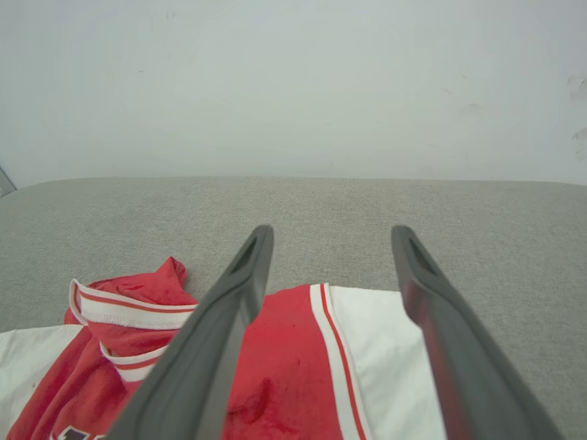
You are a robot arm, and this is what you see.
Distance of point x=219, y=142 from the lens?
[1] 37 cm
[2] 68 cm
2
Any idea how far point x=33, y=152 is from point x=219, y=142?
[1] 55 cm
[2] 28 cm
1
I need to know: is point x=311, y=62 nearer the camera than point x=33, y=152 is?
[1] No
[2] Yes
2
